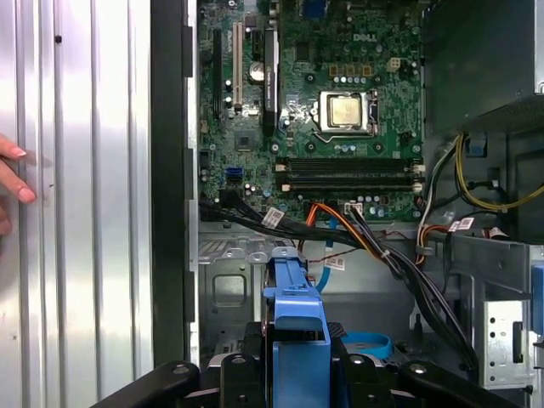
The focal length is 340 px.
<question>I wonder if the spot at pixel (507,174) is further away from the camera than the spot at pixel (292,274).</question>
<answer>Yes</answer>
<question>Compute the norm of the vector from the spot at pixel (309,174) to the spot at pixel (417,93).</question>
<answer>15.4 centimeters</answer>
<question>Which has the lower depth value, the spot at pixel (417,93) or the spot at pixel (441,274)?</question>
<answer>The spot at pixel (441,274)</answer>
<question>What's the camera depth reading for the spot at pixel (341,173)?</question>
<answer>36.4 centimeters</answer>
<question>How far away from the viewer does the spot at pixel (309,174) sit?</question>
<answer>36.0 centimeters</answer>
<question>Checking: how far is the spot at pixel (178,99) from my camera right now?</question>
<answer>20.3 centimeters</answer>
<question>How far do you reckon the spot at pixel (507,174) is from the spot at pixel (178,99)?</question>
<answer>38.1 centimeters</answer>
